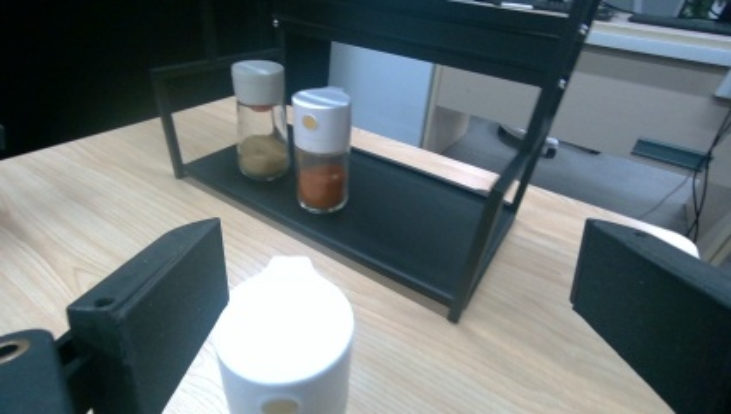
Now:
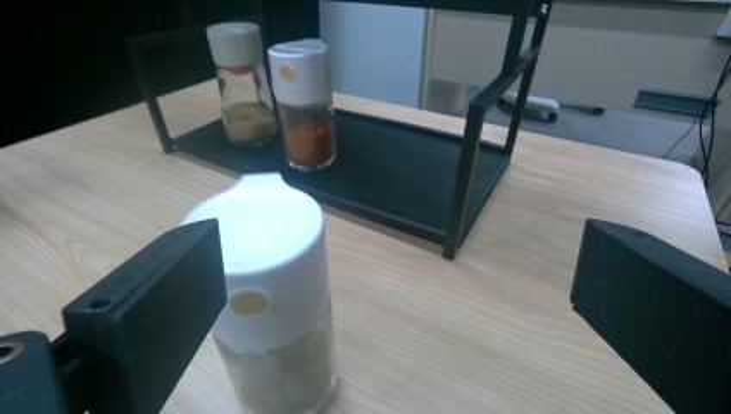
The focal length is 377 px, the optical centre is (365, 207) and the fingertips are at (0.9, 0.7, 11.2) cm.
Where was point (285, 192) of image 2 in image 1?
[314, 282]
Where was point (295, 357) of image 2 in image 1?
out of view
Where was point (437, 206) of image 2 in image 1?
[446, 267]
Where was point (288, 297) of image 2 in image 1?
[317, 400]
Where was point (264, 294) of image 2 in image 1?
[295, 400]
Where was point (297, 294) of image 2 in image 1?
[325, 397]
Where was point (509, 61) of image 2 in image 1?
[530, 136]
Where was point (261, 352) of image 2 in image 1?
out of view
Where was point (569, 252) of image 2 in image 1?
[568, 323]
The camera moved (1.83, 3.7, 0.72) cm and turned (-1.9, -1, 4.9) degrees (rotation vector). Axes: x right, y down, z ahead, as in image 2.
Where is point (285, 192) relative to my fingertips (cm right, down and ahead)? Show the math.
Same point in image 1: (314, 282)
Lens distortion: small
Without the rotation = (314, 282) rotated by (1.9, 1, -4.9) degrees = (327, 273)
Disparity in y = 273 - 192 = 81 px
Pixels from centre = 273 - 207 = 66 px
Depth = (focal length * move down - pixels from centre * move ahead) / disparity = (377 * 3.7 - 66 * 0.72) / 81 = (1394.9 - 47.52) / 81 = 1347.38 / 81 = 16.6 cm
Right of the camera = (x - centre x) * depth / focal length = (285 - 365) * 16.6 / 377 = -3.5 cm
Down from the camera = (y - centre y) * depth / focal length = (192 - 207) * 16.6 / 377 = -0.7 cm
From the fingertips = (right, down, depth) - fingertips = (-3.5, -0.7, 16.6) - (0.9, 0.7, 11.2) = (-4.4, -1.4, 5.4) cm
Would closing now pinch that exact spot? no
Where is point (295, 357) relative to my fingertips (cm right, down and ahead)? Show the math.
Same point in image 1: out of view, so can't triangulate
Depth by eye: about 16.1 cm
Right of the camera = (x - centre x) * depth / focal length = (295 - 365) * 16.1 / 377 = -3.0 cm
Down from the camera = (y - centre y) * depth / focal length = (357 - 207) * 16.1 / 377 = 6.4 cm
From the fingertips = (right, down, depth) - fingertips = (-3.0, 6.4, 16.1) - (0.9, 0.7, 11.2) = (-3.9, 5.7, 4.9) cm
Would closing now pinch that exact spot? no
